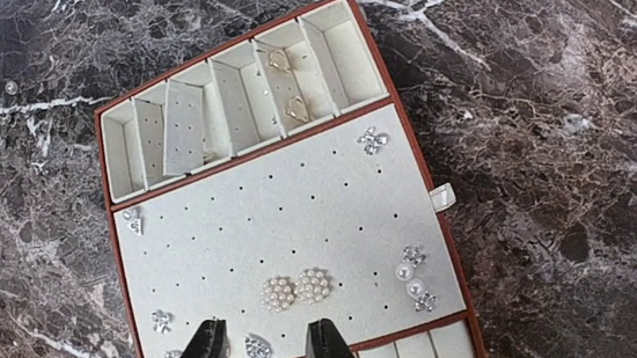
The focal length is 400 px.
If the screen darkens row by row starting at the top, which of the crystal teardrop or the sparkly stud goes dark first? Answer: The sparkly stud
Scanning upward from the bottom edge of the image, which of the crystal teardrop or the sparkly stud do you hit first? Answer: The crystal teardrop
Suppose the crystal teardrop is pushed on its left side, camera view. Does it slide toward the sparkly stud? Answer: Yes
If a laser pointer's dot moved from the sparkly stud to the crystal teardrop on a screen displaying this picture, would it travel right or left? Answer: Left
